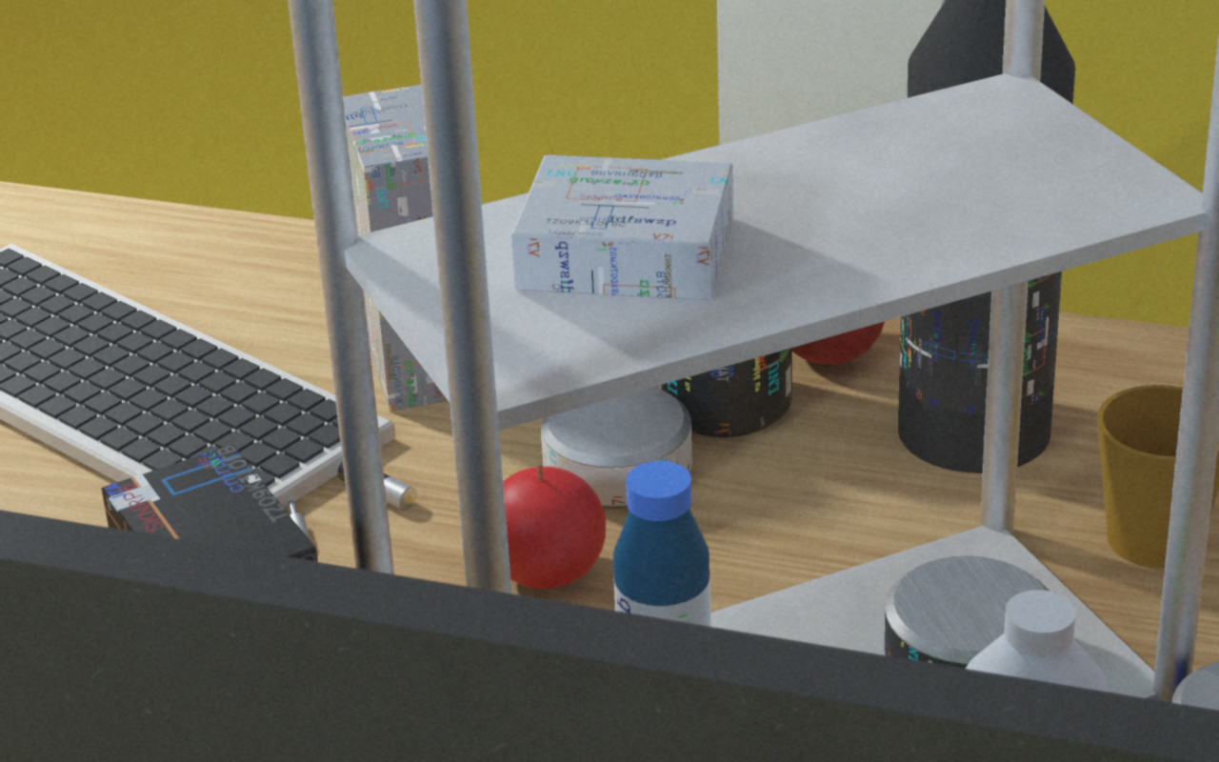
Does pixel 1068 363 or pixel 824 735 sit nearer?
pixel 824 735

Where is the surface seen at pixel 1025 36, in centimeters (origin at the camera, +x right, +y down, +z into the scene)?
(19.8, -16.4, 117.4)

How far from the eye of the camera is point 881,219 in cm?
107.3

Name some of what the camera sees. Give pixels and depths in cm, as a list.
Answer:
- box (624, 227): 102.0 cm
- can (618, 440): 137.2 cm

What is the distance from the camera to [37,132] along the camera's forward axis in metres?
3.939

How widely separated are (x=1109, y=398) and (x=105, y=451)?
0.569 metres

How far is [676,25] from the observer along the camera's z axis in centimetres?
418.9

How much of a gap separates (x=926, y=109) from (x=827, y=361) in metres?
0.336

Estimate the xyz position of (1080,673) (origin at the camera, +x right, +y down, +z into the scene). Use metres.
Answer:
(0.205, 0.127, 1.070)

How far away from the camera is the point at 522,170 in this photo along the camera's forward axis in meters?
3.764

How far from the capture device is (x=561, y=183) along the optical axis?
1.055 m

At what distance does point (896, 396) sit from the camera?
1462mm

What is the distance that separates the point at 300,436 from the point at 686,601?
0.351 metres

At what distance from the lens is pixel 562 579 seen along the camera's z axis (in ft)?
4.250

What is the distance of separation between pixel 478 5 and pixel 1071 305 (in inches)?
54.40

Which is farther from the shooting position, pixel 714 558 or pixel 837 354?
pixel 837 354

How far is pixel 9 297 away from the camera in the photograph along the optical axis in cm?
157.0

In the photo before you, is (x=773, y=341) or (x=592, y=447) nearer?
(x=773, y=341)
